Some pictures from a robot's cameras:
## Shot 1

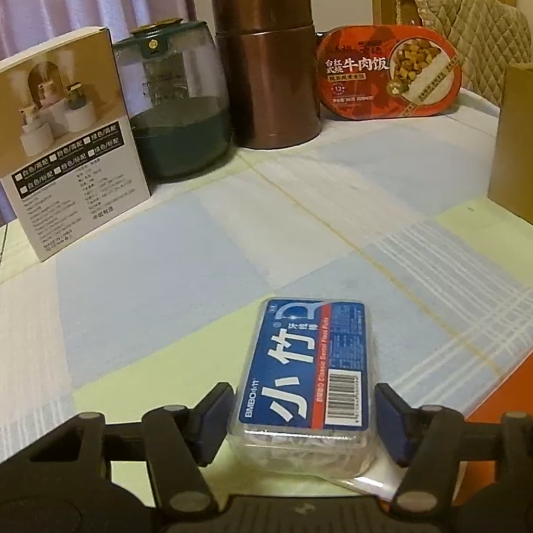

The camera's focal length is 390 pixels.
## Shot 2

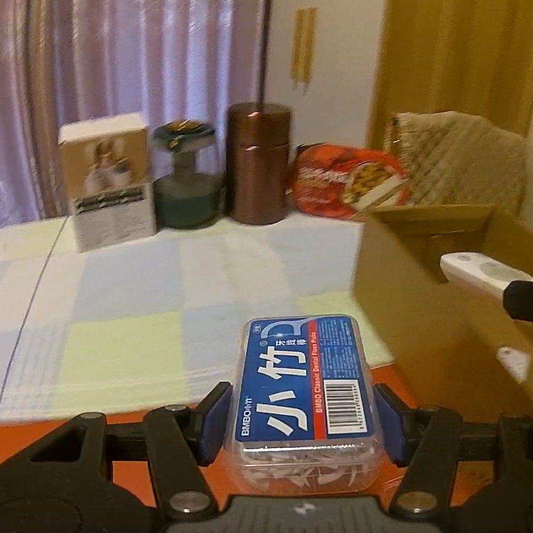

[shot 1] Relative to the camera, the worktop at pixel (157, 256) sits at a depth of 29.0 cm.
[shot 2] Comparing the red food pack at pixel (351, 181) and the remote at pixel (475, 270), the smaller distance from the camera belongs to the remote.
